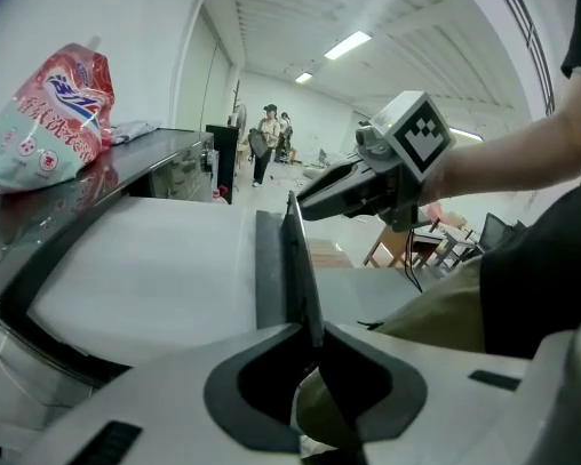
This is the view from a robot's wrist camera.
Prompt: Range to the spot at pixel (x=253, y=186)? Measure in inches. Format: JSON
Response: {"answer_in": 142.6}

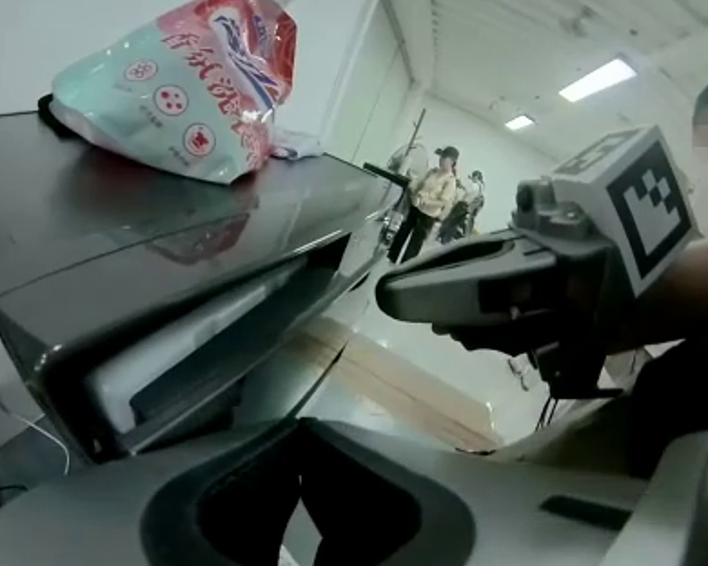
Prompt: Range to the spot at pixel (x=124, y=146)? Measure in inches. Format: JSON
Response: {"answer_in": 5.0}

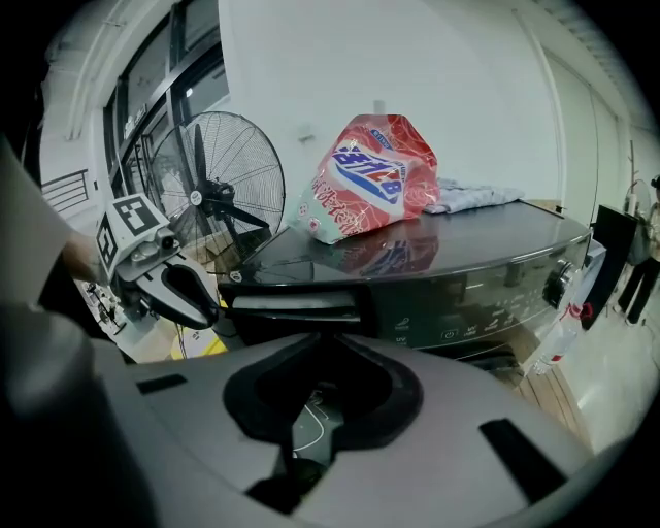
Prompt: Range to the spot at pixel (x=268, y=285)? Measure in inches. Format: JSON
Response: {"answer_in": 6.6}

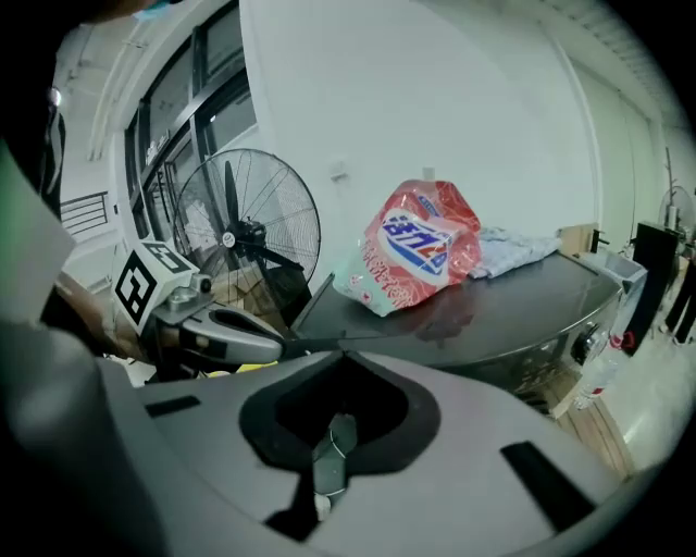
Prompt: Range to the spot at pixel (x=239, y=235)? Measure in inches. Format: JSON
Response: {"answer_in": 25.2}

